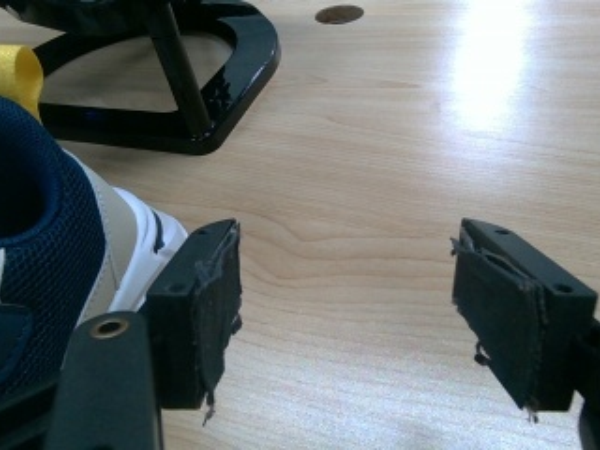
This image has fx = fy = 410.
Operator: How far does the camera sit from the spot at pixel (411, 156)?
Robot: 0.246 m
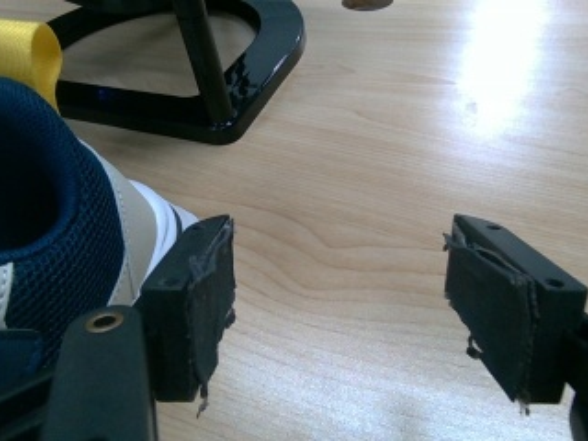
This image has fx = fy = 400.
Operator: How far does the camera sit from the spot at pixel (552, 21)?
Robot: 0.317 m
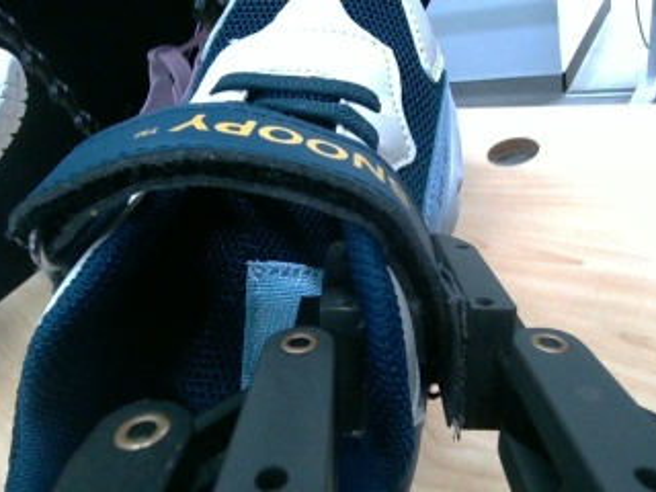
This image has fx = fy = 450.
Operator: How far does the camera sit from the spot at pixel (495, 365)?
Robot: 0.075 m
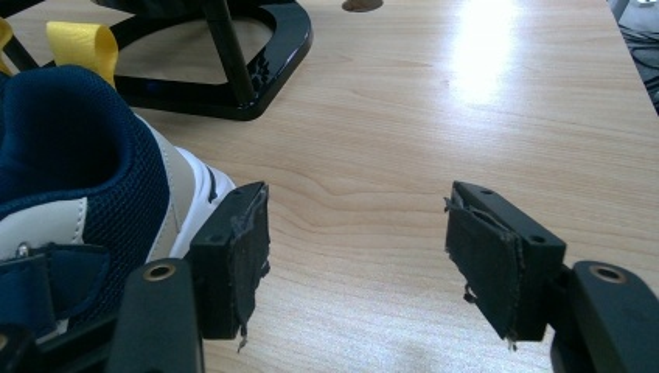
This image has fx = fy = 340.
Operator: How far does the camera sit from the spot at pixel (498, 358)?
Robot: 0.141 m
